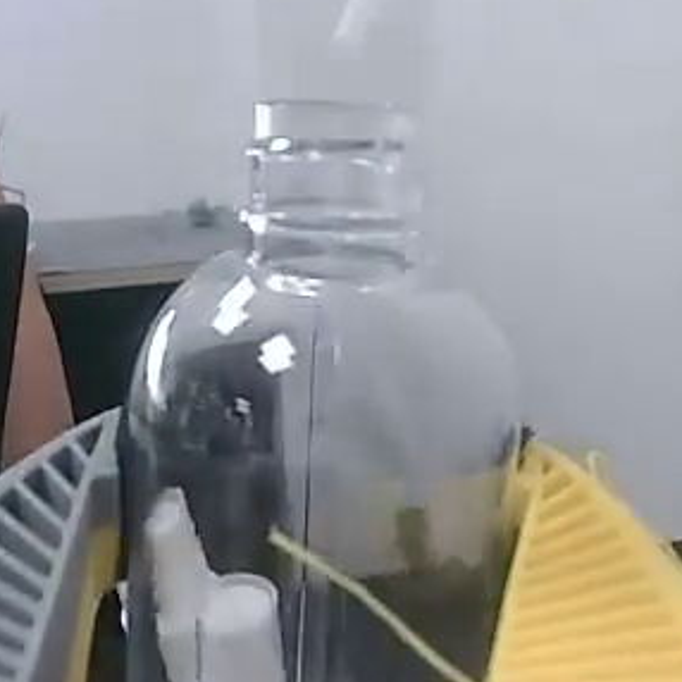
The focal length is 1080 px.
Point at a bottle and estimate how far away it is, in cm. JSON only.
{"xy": [325, 399], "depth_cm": 11.0}
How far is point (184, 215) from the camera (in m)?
2.11
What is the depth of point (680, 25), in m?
1.09
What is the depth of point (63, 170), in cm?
208.4
